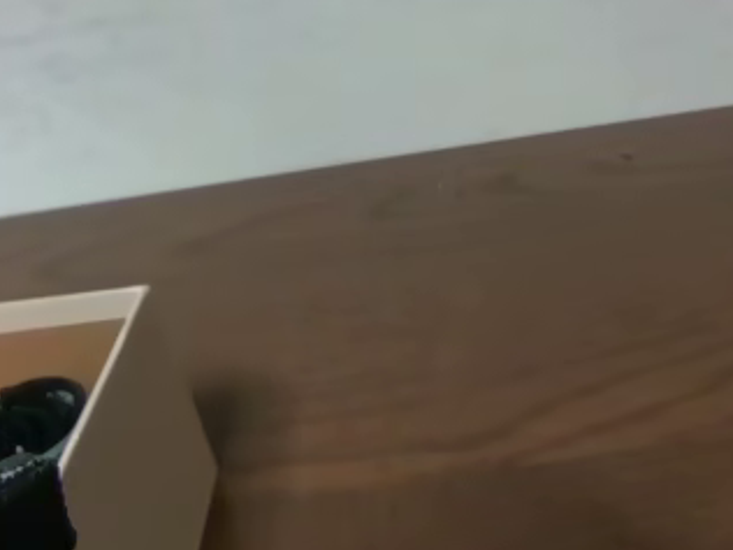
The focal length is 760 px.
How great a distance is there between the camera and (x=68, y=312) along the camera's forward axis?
298mm

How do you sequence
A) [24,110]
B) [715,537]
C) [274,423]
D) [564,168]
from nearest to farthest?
[715,537] → [274,423] → [564,168] → [24,110]

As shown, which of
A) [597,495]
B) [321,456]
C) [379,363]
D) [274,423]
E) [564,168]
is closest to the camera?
[597,495]

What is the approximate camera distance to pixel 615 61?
578 millimetres

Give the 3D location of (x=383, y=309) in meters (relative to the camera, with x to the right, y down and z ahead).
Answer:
(0.011, 0.020, 0.434)

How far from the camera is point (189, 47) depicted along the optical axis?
1.856 ft

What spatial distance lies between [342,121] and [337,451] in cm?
32.4

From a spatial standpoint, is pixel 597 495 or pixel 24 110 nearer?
pixel 597 495

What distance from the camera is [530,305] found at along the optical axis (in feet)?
1.362

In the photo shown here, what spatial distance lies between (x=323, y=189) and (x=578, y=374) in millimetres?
286

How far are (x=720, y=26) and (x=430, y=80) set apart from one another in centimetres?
23.0

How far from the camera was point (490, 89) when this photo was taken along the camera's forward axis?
58.8 cm

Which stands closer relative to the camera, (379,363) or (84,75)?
(379,363)

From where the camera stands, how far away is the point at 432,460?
0.331 m

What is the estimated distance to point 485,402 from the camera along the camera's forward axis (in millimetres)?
356

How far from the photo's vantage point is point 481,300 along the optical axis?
0.427 m

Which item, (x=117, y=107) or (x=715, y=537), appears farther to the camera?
(x=117, y=107)

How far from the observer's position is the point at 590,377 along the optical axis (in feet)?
1.174

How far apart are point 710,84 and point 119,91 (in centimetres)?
46.8

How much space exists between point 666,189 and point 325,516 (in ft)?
1.078

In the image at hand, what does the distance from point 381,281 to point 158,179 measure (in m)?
0.255

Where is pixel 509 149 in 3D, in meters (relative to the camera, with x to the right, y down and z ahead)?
(0.115, -0.101, 0.595)

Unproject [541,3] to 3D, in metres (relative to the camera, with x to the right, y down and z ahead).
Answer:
(0.132, -0.204, 0.553)
